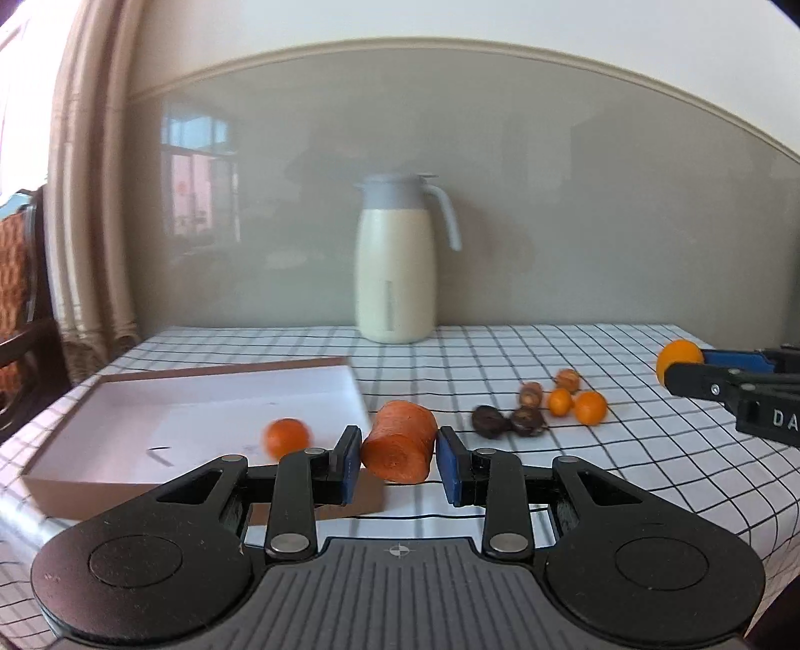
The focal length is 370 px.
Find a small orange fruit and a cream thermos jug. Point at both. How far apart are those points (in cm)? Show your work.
Small orange fruit: at (590, 405), depth ≈ 35.7 cm
Cream thermos jug: at (395, 253), depth ≈ 55.7 cm
Gap across the image ≈ 29.0 cm
Depth gap = 55.7 − 35.7 = 20.0 cm
Distance = √(gap across the image² + depth gap²) = √(29.0² + 20.0²) = 35.2 cm
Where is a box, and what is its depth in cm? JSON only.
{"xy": [137, 429], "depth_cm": 33.8}
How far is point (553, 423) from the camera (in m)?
0.375
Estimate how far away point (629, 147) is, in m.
0.580
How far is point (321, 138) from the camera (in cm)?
60.1
